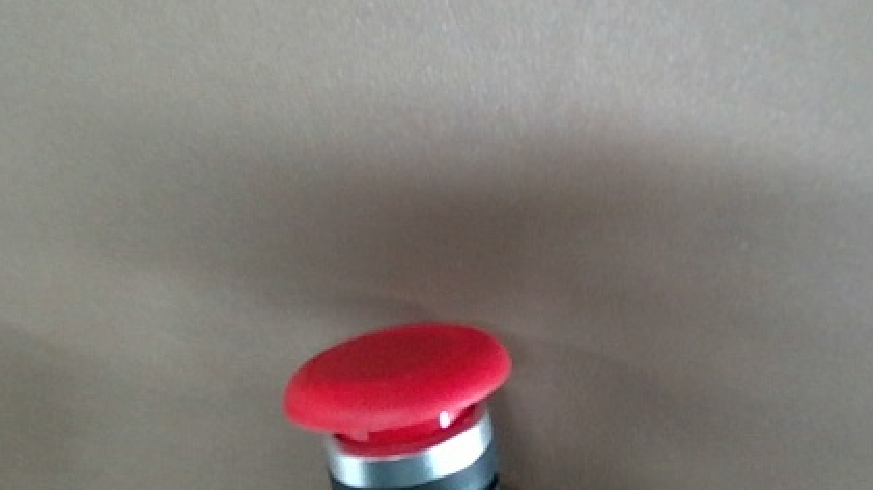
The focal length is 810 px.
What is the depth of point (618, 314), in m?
0.16
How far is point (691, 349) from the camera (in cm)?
15.6
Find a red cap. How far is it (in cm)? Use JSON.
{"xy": [392, 389], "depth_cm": 13.5}
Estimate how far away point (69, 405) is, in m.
0.17
